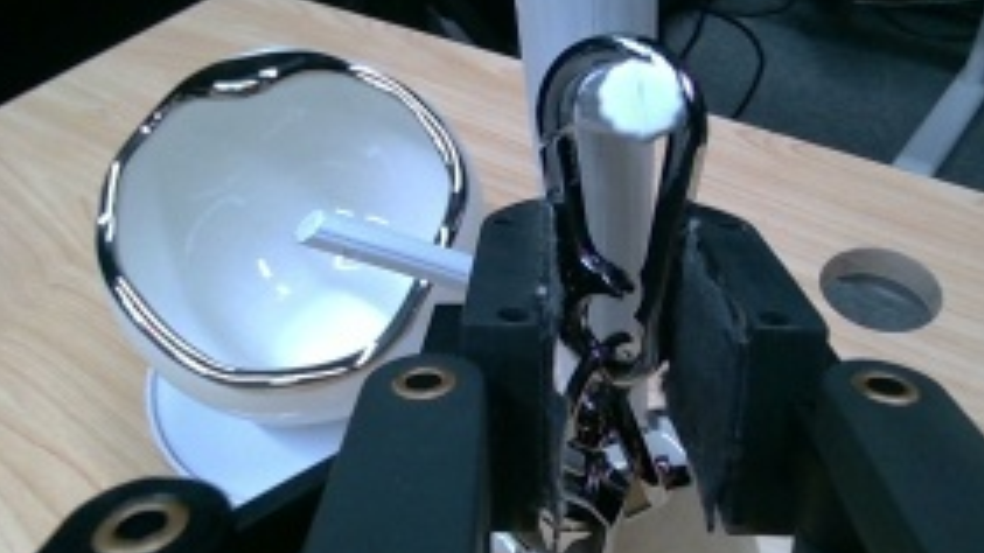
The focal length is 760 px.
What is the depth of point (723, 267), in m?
0.086
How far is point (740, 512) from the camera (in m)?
0.079
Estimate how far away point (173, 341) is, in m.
0.237
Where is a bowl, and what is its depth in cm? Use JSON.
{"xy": [288, 138], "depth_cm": 29.5}
